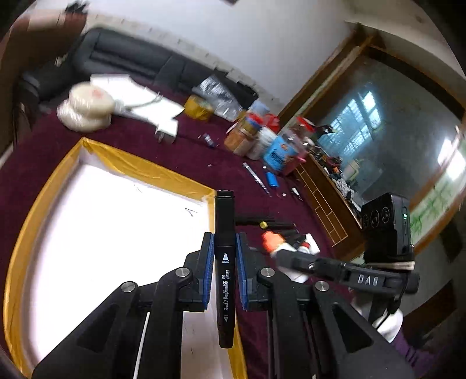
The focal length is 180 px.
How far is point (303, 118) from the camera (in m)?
0.533
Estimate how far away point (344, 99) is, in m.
1.317
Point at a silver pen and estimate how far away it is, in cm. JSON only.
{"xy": [256, 178], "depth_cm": 52.0}
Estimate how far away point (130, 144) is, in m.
0.297
